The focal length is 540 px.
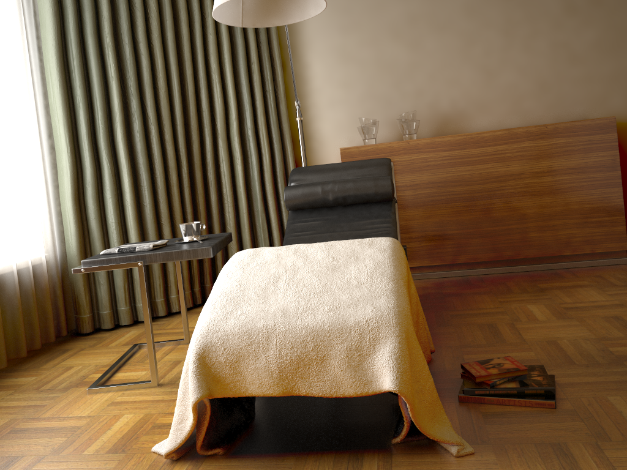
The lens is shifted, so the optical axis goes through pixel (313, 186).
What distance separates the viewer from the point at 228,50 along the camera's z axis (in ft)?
11.6

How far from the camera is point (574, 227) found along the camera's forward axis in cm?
331

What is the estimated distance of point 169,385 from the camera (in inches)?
82.6

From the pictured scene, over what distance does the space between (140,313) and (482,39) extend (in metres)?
2.86

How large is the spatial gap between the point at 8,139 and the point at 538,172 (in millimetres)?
2955

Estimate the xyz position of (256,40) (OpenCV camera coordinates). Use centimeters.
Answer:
(-39, -100, 373)

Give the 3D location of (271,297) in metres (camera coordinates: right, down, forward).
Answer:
(-0.12, 0.33, 1.60)

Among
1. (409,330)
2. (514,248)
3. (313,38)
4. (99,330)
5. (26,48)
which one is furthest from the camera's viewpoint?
(313,38)

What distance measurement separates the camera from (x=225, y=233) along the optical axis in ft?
8.41

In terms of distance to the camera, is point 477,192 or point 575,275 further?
point 477,192

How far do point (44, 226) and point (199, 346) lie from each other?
1.79 metres

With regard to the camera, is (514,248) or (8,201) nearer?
(8,201)

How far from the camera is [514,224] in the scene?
11.0 feet

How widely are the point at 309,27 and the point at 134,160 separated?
1.63 meters

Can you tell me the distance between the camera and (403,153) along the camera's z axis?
345 cm

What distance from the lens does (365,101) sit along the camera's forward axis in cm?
391

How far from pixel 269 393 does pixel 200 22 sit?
263 centimetres

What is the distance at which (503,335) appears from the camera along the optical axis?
2.25m

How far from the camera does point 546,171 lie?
332cm

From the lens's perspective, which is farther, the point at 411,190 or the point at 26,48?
the point at 411,190

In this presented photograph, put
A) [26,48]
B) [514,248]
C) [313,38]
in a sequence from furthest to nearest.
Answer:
[313,38], [514,248], [26,48]

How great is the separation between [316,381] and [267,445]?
303mm

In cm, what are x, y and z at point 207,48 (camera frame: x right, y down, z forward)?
(-68, -89, 350)
